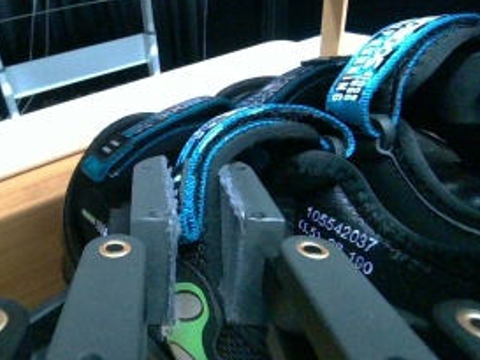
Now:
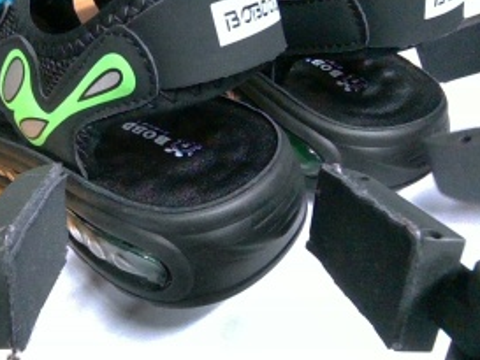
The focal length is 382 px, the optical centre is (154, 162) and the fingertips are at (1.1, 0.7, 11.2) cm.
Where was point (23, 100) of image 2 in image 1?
[190, 331]
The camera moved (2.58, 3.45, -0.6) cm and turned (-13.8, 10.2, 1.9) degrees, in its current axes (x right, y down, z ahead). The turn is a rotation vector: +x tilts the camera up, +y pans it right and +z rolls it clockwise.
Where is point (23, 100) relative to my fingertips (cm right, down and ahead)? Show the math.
Same point in image 1: (190, 331)
Lens distortion: small
Without the rotation = (190, 331) rotated by (13.8, -10.2, -1.9) degrees = (125, 229)
Disparity in y = 229 - 100 = 129 px
Pixels from centre = 229 - 162 = 67 px
Depth = (focal length * move down - pixels from centre * move ahead) / disparity = (382 * 3.45 - 67 * (-0.6)) / 129 = (1317.9 - (-40.2)) / 129 = 1358.1 / 129 = 10.5 cm
Right of the camera = (x - centre x) * depth / focal length = (23 - 154) * 10.5 / 382 = -3.6 cm
Down from the camera = (y - centre y) * depth / focal length = (100 - 162) * 10.5 / 382 = -1.7 cm
Offset = (right, down, depth) - fingertips = (-3.6, -1.7, 10.5) - (1.1, 0.7, 11.2) = (-4.7, -2.4, -0.7) cm
Between the fingers? no
